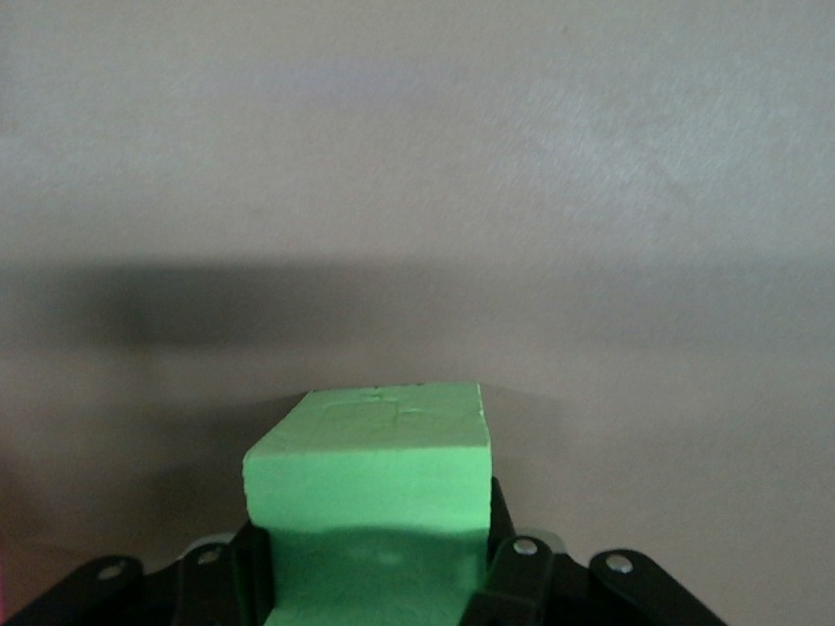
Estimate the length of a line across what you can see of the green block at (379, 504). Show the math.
True size ≈ 5.8 cm
Edge pixels: (248, 504), (489, 504)
Size in pixels = 489 - 248 = 241 px
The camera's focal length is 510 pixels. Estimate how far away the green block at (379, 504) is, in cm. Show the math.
Distance from the camera = focal length * true size / size in pixels = 510 * 5.8 / 241 = 12.3 cm
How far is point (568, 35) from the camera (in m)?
0.15
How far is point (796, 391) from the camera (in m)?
0.17
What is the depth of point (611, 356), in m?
0.17
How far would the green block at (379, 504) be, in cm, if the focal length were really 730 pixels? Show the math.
Distance from the camera = focal length * true size / size in pixels = 730 * 5.8 / 241 = 17.6 cm
